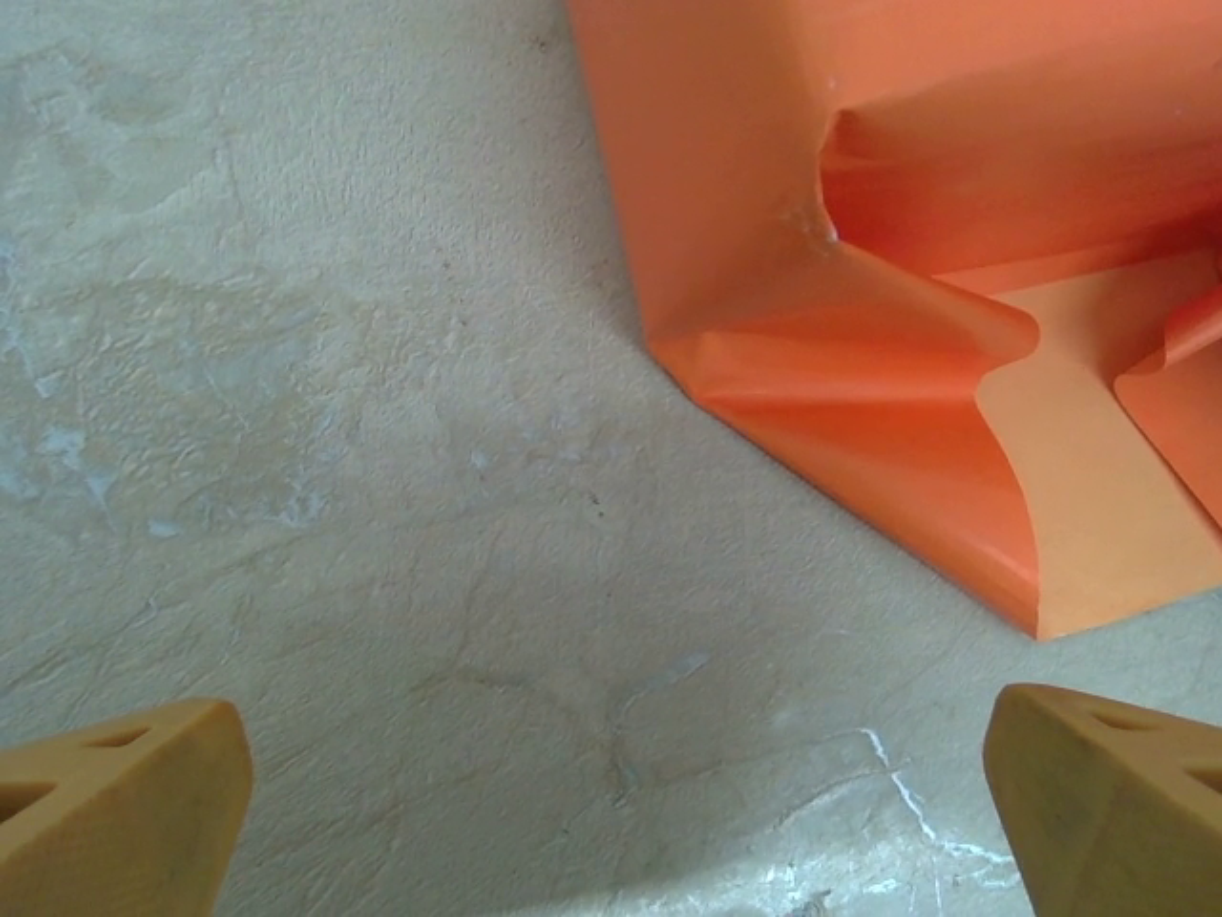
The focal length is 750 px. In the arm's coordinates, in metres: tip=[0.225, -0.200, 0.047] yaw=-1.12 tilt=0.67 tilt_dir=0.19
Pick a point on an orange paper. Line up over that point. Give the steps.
Orange paper: pixel (888, 161)
Where the gripper would land: (569, 693)
Error right in the picture ≈ 0.025 m
Error up in the picture ≈ 0.065 m
Picture right, in the arm's axes = (cos(yaw), sin(yaw)) = (cos(-1.12), sin(-1.12)) = (0.436, -0.900)
Picture up, in the arm's axes = (-sin(yaw), cos(yaw)) = (0.900, 0.436)
Move = error right · picture right + error up · picture up = 0.025 · (0.436, -0.900) + 0.065 · (0.900, 0.436) = (0.069, 0.006) m
New position = tip + move = (0.225, -0.200) + (0.069, 0.006) = (0.294, -0.194) m
Distance to move = √(0.069² + 0.006²) = 0.069 m
Already lined up (within 0.02 m)? 0.069 ≥ 0.02, so no
